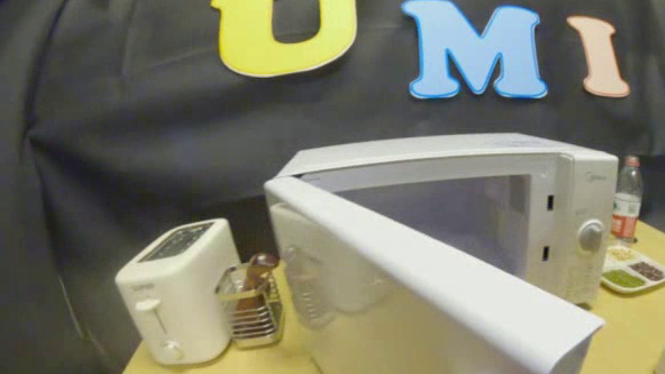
> Checking: how far is the white toaster at (177, 291) from the white microwave at (550, 196) in centimeters? Just the number.
51.8
> Can you tell how far point (200, 106) is from the camera in centimeters? Just the number.
75.3
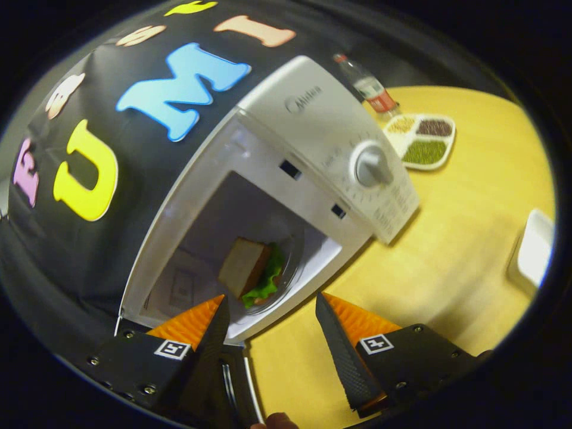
> Checking: how far is the microwave at (302, 113) from point (179, 341) in centimeters? Just the number.
17.2
> Can you tell how far the microwave at (302, 113) is from the camera in centimeters? Just the number.
11.0
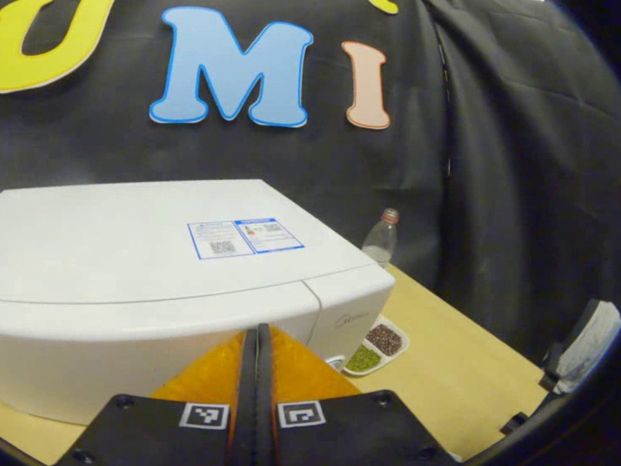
> Checking: how far is the white microwave at (115, 248) from point (456, 321) in centimeters? Just the number.
65.1
> Can you tell how far the white microwave at (115, 248) is from the camera in centimeters? Just the number.
16.5
